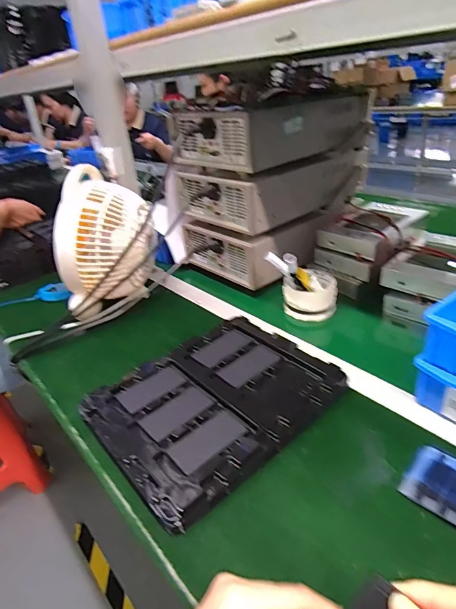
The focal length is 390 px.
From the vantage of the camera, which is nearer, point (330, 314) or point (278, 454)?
point (278, 454)

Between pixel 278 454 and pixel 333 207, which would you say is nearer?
pixel 278 454

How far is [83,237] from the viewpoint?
0.652 meters

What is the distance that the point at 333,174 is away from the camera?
77.7 centimetres

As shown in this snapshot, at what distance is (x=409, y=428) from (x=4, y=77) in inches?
66.44

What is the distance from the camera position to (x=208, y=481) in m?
0.388

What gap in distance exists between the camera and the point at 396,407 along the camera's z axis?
47.4cm

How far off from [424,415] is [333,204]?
478 millimetres

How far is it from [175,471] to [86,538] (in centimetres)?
96.6

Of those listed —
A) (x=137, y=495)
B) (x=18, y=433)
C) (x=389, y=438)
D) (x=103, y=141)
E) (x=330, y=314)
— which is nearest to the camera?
(x=137, y=495)

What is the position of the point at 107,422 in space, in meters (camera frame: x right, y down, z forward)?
(-0.146, 0.142, 0.470)

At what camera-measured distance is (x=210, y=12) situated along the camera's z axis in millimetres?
527

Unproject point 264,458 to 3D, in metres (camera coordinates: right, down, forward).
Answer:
(0.039, 0.165, 0.418)

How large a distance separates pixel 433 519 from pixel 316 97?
2.073 ft

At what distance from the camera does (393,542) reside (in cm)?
34.1

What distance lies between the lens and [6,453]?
3.838ft

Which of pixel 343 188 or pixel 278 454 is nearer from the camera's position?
pixel 278 454

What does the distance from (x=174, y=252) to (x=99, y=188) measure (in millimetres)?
229

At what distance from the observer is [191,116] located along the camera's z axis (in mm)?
696

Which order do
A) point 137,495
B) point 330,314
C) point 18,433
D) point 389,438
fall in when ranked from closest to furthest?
point 137,495 < point 389,438 < point 330,314 < point 18,433

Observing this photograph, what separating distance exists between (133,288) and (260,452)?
423 mm

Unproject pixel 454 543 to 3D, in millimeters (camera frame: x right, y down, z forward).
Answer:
(194, 204, 333)

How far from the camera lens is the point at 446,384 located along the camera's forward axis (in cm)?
43.2
